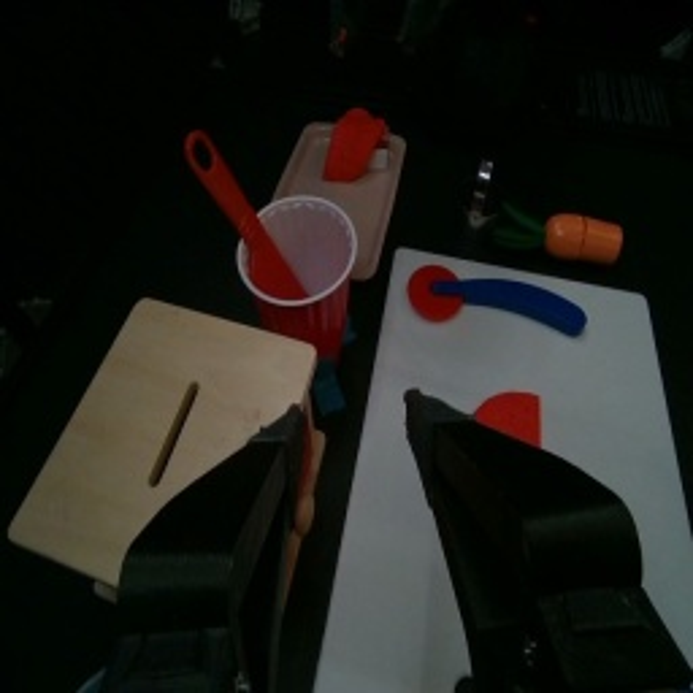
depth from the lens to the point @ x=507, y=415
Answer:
375 millimetres
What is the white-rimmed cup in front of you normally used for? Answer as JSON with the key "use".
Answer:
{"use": "holding drinks"}
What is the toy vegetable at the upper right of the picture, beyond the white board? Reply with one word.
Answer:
Carrot
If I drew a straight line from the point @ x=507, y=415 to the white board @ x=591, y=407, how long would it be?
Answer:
76 millimetres
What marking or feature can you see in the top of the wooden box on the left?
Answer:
A long, narrow slot
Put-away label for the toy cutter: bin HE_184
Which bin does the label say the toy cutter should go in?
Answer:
Bin HE_184
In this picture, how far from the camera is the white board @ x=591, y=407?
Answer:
377 millimetres
